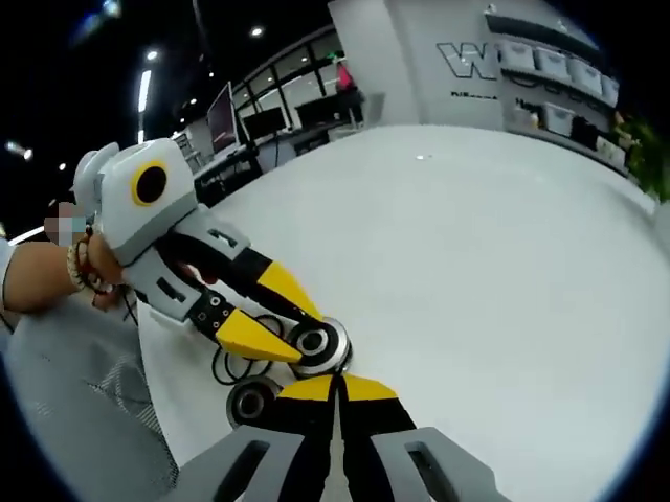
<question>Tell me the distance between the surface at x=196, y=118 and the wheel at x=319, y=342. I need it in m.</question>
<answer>About 5.44 metres.</answer>
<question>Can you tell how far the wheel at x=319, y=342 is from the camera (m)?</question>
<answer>About 0.13 metres.</answer>
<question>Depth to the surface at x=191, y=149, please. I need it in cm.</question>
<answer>About 352 centimetres.</answer>
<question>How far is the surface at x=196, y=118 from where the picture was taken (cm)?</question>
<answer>About 325 centimetres.</answer>
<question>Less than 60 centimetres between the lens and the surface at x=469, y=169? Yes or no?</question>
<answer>Yes.</answer>
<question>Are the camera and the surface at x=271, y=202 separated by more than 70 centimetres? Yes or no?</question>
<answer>No.</answer>
